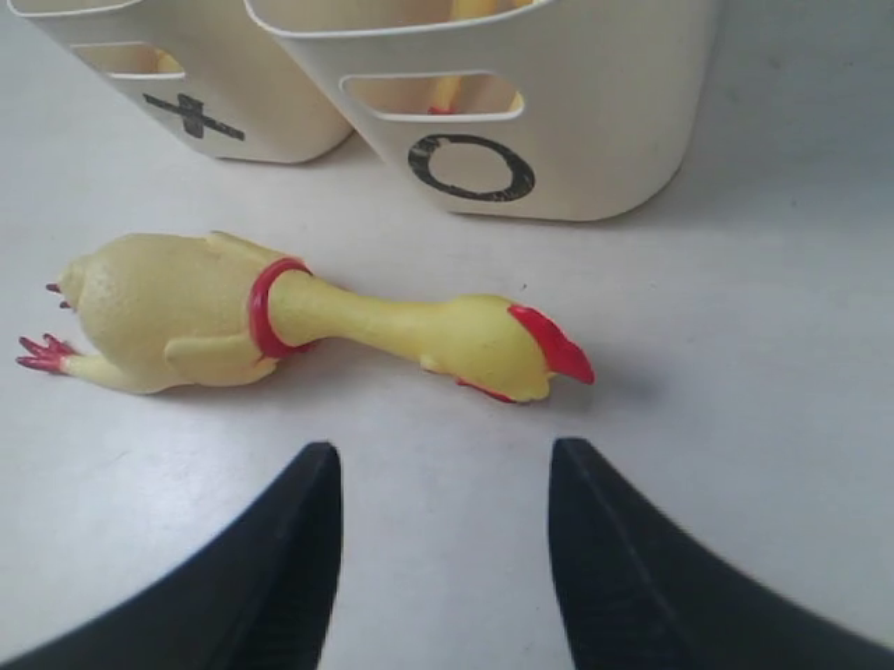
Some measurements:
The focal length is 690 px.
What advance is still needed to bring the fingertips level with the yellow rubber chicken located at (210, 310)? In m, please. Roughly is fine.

0.22 meters forward.

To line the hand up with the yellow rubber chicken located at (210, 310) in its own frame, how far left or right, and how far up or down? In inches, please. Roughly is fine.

Shift 4 inches to the left and 2 inches down.

